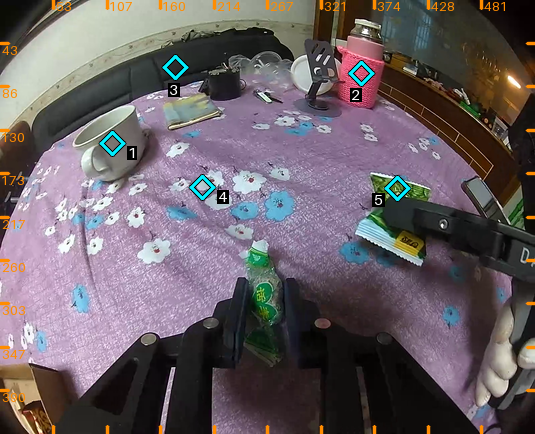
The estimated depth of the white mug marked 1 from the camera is 5.9 inches.
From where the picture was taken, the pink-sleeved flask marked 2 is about 9.9 inches away.
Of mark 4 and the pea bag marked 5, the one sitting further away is mark 4.
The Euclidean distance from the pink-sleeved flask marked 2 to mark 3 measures 43.4 inches.
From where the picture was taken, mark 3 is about 32.1 inches away.
